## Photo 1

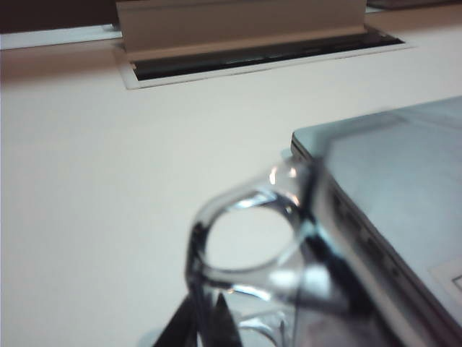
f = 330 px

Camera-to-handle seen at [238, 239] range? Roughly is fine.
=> 8 inches
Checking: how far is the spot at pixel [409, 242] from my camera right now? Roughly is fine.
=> 7 inches
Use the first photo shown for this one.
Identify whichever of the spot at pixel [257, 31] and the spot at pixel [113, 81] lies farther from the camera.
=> the spot at pixel [257, 31]
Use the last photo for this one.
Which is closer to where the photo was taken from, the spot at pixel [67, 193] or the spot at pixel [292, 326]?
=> the spot at pixel [292, 326]
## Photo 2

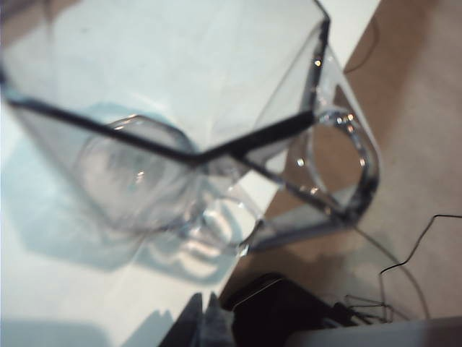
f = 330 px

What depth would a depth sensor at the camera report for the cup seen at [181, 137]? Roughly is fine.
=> 7 inches
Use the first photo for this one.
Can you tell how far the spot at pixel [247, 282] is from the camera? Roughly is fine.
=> 7 inches
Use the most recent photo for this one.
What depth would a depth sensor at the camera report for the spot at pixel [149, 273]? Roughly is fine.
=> 6 inches
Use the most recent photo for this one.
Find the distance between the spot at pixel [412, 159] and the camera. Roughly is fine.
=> 48 inches
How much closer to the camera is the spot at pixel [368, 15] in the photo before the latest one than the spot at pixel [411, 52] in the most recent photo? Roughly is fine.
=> 35 inches
